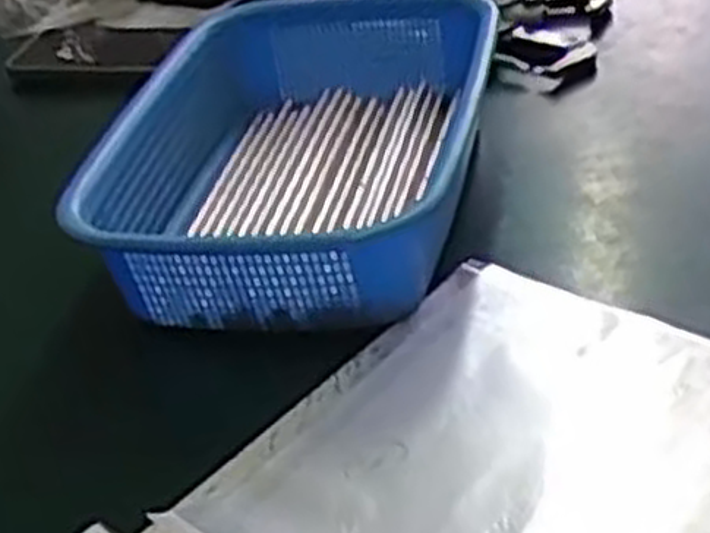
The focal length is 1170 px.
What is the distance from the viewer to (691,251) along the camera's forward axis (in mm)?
607

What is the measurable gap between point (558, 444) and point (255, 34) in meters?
0.372

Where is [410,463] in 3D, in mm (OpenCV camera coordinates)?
(25, 87, 513)

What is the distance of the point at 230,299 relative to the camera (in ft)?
1.933

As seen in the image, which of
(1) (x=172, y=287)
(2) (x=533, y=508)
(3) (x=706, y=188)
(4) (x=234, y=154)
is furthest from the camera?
(4) (x=234, y=154)

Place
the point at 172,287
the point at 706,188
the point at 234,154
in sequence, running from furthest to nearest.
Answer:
1. the point at 234,154
2. the point at 706,188
3. the point at 172,287

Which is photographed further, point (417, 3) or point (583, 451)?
point (417, 3)

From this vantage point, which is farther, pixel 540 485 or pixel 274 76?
pixel 274 76

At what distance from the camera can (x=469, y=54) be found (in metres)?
0.725

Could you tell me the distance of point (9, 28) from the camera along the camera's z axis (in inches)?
37.93

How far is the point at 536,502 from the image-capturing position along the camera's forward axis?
47.8 centimetres

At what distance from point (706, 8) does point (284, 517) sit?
536 millimetres

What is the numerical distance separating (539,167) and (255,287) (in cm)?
21.9

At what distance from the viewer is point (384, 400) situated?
547 mm

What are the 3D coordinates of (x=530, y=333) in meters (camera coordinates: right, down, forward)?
(0.085, 0.032, 0.563)

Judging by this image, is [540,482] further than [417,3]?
No

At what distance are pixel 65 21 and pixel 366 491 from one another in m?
0.613

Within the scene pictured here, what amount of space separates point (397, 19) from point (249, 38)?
3.77 inches

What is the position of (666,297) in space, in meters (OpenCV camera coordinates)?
(0.154, 0.016, 0.575)

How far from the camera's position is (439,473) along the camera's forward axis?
1.648 ft

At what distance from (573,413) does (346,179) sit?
0.920ft

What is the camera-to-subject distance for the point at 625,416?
513 mm

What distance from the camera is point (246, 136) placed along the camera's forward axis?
75.3 centimetres
